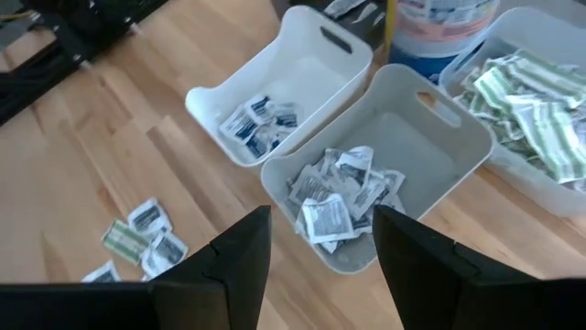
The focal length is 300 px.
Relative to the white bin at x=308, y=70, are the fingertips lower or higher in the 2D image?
lower

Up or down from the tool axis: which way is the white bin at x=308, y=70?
up

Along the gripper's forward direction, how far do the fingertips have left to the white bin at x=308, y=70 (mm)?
~351 mm

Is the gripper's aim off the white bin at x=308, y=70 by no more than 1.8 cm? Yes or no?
no

